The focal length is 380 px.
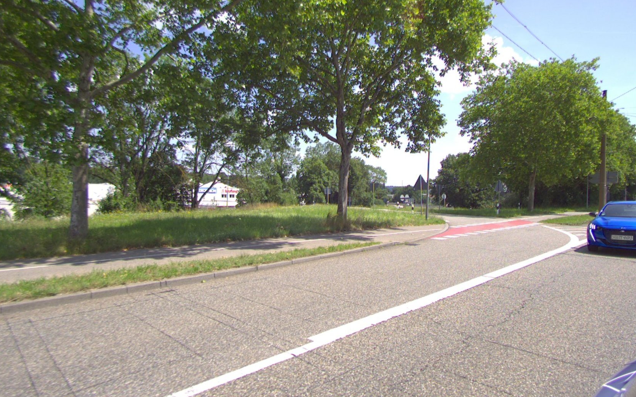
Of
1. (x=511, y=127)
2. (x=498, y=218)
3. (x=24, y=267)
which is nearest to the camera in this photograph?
(x=24, y=267)

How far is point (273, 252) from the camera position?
882 centimetres

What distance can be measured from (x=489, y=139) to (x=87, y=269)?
4032 cm

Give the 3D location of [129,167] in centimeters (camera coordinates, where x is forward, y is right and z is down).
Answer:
(3720, -1865, -294)

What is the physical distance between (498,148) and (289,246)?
33267mm

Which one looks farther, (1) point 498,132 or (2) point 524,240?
(1) point 498,132

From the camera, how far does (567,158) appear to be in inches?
1363

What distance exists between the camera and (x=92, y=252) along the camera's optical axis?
900 centimetres

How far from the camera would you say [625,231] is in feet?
33.6

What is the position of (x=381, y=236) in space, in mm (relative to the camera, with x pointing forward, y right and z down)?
(14234, 2359, 1351)

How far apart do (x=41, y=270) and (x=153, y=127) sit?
30320 mm

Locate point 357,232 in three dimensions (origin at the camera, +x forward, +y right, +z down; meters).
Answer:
(15.14, 1.57, 1.31)

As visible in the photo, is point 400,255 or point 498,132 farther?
point 498,132

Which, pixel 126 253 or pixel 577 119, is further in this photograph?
pixel 577 119

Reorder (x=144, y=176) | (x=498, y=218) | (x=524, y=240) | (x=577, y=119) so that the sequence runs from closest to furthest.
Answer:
(x=524, y=240) → (x=498, y=218) → (x=577, y=119) → (x=144, y=176)

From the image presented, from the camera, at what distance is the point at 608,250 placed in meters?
11.1

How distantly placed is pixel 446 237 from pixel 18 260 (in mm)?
12896

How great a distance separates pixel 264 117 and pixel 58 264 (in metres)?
11.3

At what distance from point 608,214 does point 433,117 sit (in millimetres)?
9201

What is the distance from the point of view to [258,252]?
30.3ft

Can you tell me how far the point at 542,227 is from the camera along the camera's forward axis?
19.6 meters

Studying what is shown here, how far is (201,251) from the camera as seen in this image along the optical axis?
9320 millimetres

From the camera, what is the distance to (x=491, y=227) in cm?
1890
